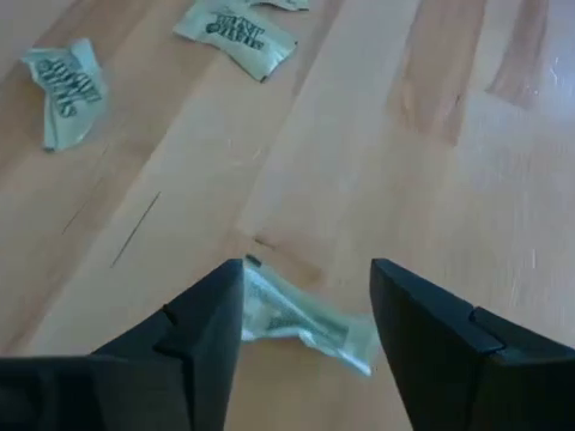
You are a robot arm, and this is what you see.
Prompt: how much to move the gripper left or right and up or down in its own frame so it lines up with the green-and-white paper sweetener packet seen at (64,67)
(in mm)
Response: left 105 / up 56

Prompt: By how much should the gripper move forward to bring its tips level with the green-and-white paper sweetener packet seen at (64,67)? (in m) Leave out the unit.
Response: 0.086

